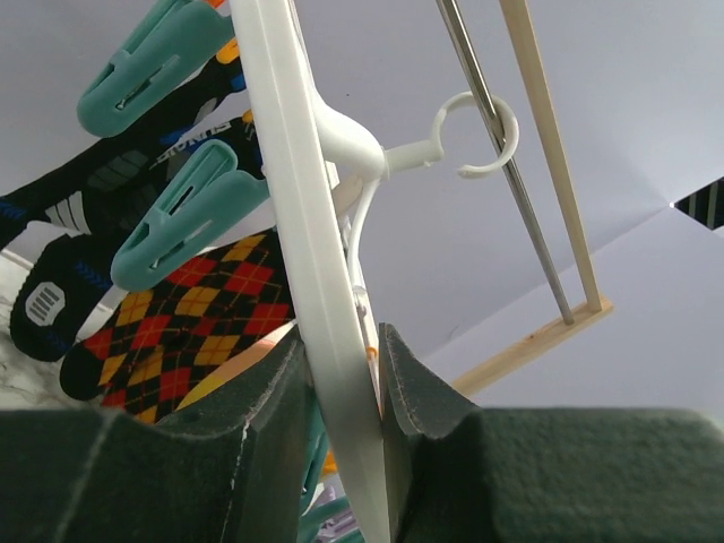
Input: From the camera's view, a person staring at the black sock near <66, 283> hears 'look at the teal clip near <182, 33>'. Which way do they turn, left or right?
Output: right
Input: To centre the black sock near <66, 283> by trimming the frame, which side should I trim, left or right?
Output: right
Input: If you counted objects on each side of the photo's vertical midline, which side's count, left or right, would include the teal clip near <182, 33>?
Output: left
